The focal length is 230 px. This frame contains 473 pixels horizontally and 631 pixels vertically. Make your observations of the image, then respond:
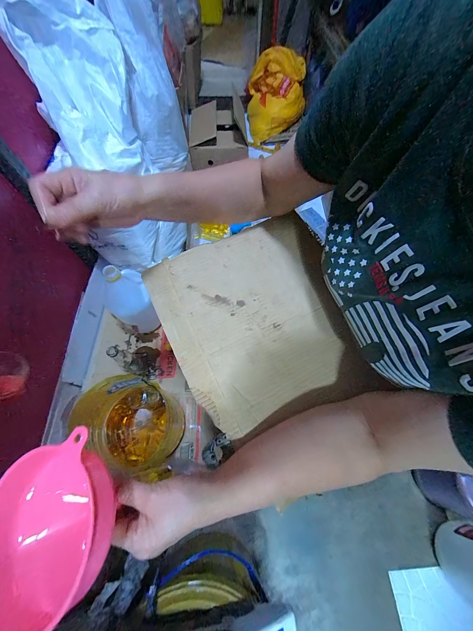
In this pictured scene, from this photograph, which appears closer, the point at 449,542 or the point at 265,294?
the point at 265,294

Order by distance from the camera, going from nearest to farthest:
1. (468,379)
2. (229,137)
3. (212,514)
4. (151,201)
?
(468,379)
(212,514)
(151,201)
(229,137)

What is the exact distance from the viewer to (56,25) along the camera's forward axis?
1.817ft

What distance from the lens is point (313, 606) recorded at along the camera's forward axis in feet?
1.886

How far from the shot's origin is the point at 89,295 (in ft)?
2.565

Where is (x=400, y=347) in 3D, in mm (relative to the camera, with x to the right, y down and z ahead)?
(161, 31, 229)

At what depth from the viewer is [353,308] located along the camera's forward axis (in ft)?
0.918

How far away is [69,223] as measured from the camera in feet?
0.815

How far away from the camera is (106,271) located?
2.005ft

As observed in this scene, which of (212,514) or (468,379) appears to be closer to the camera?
(468,379)

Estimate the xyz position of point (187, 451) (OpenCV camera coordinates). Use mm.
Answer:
(-144, 400, 689)

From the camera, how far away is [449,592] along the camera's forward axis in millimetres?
574

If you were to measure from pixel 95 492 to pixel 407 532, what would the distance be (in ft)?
2.791

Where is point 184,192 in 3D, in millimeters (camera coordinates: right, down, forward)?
(-70, -167, 316)

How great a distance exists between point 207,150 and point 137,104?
357mm

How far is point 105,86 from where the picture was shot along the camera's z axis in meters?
0.606

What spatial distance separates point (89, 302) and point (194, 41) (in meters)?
1.497

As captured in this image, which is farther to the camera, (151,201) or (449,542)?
(449,542)

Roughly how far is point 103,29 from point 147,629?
1.178 m

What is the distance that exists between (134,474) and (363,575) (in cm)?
64.4

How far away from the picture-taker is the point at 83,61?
59.2 centimetres

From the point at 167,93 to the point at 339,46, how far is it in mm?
1016

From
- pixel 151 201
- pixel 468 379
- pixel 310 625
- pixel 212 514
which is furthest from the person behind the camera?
pixel 310 625
